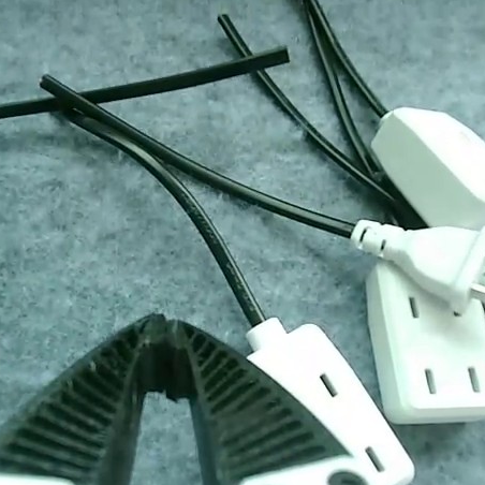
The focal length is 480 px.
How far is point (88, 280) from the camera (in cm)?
17.2
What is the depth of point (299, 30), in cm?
21.2
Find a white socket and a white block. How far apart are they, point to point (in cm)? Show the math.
White socket: pixel (325, 395), depth ≈ 13.9 cm
White block: pixel (451, 171), depth ≈ 15.1 cm
Difference in the image plane ≈ 7.8 cm
Depth difference = 15.1 - 13.9 = 1.2 cm
Total distance = √(difference in the image plane² + depth difference²) = √(7.8² + 1.2²) = 7.9 cm
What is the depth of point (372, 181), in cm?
18.1
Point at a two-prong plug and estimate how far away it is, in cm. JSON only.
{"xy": [449, 262], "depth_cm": 13.8}
